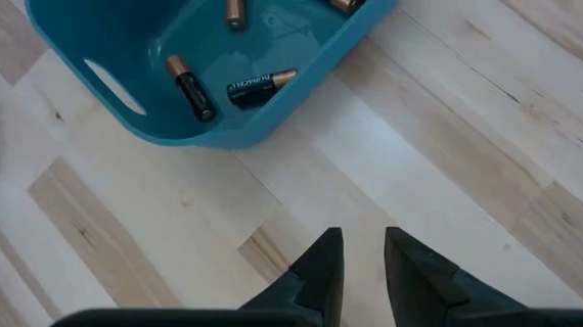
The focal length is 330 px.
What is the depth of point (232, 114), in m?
0.233
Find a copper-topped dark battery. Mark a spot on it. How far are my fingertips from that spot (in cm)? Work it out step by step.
Where the fingertips would meet: pixel (361, 244), depth ≈ 10.9 cm
Copper-topped dark battery: pixel (183, 76), depth ≈ 22.7 cm
Ahead = object depth − fingertip depth = 22.7 − 10.9 = 11.8 cm
Right of the fingertips ≈ -11.0 cm
Down from the fingertips ≈ -9.5 cm
Total distance = √(ahead² + right² + down²) = √(11.8² + (-11.0)² + (-9.5)²) = 18.7 cm
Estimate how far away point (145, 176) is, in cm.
24.0
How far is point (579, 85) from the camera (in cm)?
20.8
